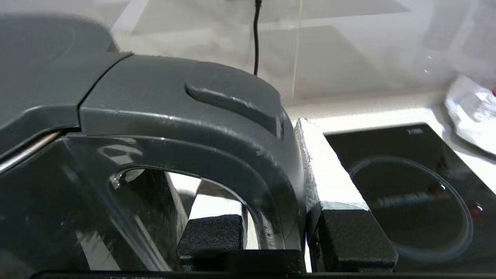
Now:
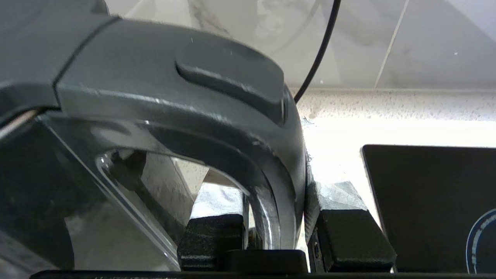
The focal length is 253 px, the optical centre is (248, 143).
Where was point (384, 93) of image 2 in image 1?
[299, 104]
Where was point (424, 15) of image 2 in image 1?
[307, 59]
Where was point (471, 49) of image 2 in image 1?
[338, 74]
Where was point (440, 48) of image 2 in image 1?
[321, 75]
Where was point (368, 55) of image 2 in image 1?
[283, 83]
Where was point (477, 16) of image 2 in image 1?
[334, 58]
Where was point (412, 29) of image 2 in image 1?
[303, 67]
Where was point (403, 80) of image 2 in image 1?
[307, 95]
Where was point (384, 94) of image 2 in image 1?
[299, 105]
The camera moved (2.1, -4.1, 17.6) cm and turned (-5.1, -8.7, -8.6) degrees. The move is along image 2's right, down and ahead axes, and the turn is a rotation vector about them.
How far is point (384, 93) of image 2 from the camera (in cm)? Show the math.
In image 1: (299, 104)
Lens distortion: small
Corrected for the turn = (299, 104) rotated by (5.1, 8.7, 8.6) degrees = (349, 90)
Parallax in x = 349 − 384 = -35 px
Pixels from centre = 349 − 248 = 101 px
Depth = (focal length × move right − pixels from centre × move ahead) ÷ parallax = (253 × 2.1 − 101 × 17.6) ÷ (-35) = (531.3 − 1777.6) ÷ (-35) = -1246.3 ÷ (-35) = 35.6 cm
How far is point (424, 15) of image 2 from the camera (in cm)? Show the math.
In image 1: (307, 59)
Lens distortion: small
Corrected for the turn = (307, 59) rotated by (5.1, 8.7, 8.6) degrees = (367, 42)
Parallax in x = 367 − 424 = -57 px
Pixels from centre = 367 − 248 = 119 px
Depth = (focal length × move right − pixels from centre × move ahead) ÷ parallax = (253 × 2.1 − 119 × 17.6) ÷ (-57) = (531.3 − 2094.4) ÷ (-57) = -1563.1 ÷ (-57) = 27.4 cm
